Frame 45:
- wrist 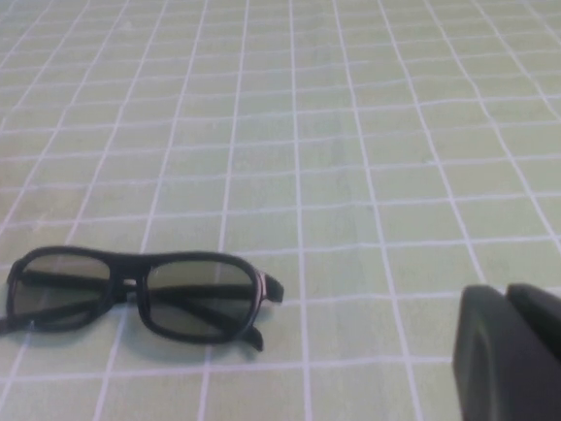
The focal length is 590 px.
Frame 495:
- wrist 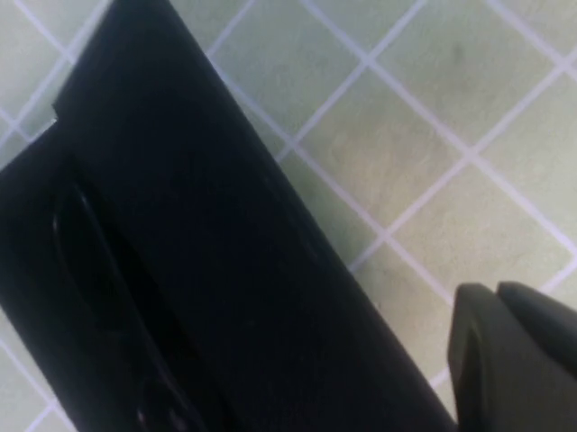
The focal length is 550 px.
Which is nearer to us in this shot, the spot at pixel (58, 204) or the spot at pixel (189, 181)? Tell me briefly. The spot at pixel (189, 181) is closest.
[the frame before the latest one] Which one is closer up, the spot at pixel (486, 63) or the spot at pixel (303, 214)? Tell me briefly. The spot at pixel (303, 214), I think.
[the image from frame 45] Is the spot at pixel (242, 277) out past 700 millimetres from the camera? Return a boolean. False
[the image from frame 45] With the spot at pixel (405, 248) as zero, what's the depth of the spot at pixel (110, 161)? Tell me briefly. Approximately 96 millimetres.
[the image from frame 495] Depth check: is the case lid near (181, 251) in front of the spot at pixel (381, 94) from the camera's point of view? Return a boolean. True
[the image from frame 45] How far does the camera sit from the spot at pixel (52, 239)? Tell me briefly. The depth is 381 millimetres.
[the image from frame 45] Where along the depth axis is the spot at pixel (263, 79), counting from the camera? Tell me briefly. Depth: 534 millimetres.
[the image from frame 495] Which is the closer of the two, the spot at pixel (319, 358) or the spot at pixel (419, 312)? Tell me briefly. The spot at pixel (319, 358), I think.
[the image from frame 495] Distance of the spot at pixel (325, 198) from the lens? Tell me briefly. Somewhere near 210 millimetres.
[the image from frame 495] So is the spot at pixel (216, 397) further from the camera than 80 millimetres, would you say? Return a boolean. True
